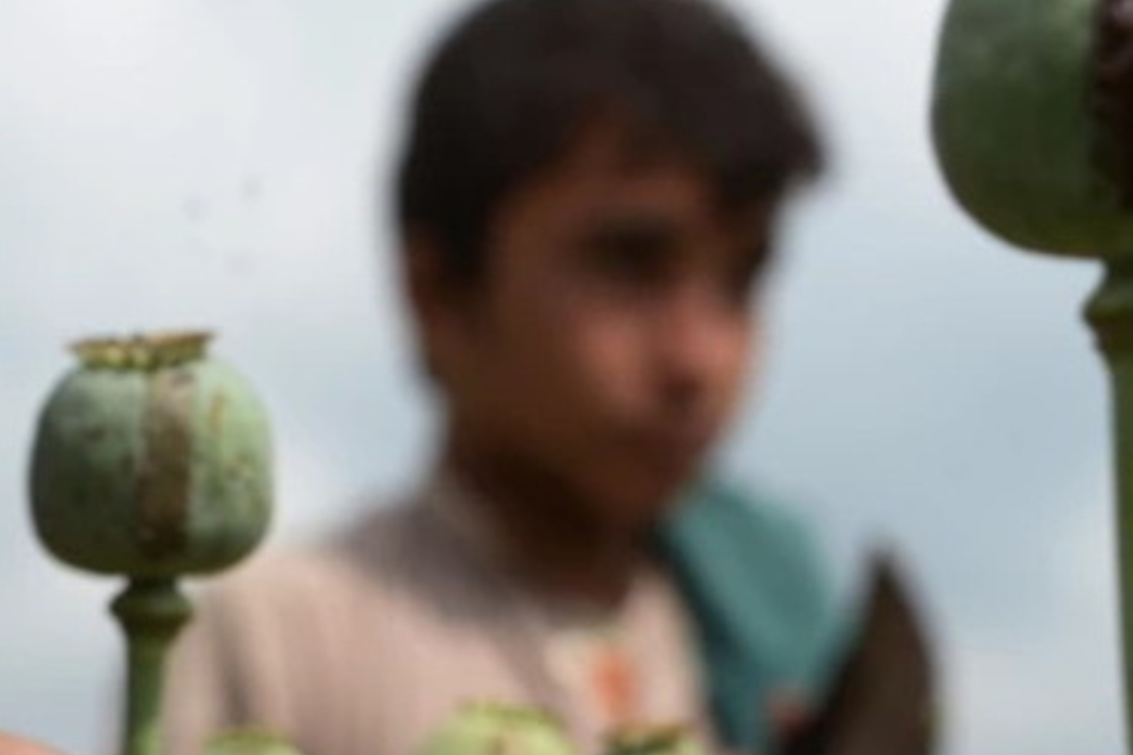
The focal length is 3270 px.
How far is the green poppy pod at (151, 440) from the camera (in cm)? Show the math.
Opposite edges: (149, 333), (149, 581)
Physical size ≈ 5.0 cm
Size in the image = 581 - 333 = 248 px
Depth = focal length · physical size / size in the image = 3270 · 5.0 / 248 = 65.9 cm
